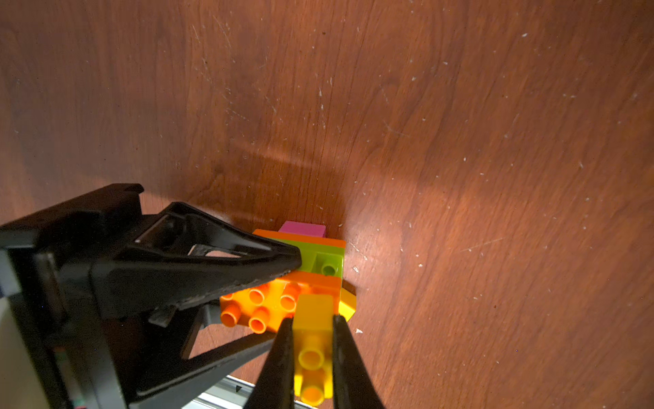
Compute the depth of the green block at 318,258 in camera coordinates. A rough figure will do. Approx. 13 cm
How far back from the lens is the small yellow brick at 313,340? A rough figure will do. Approx. 8 cm
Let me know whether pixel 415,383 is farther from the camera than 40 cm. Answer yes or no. No
